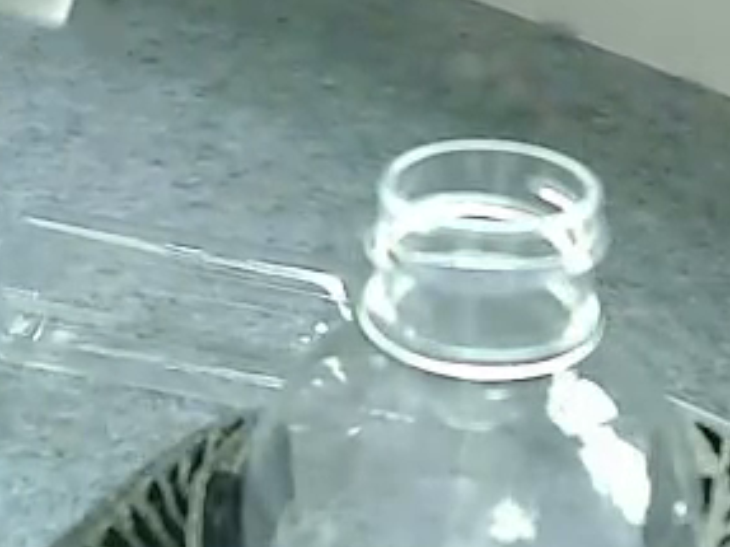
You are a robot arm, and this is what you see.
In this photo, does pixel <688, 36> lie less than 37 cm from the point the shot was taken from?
no

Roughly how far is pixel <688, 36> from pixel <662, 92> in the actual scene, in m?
0.028

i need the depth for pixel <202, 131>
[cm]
41.6

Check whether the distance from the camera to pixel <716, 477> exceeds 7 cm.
yes

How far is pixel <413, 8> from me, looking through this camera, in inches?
20.5

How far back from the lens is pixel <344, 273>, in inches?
14.0

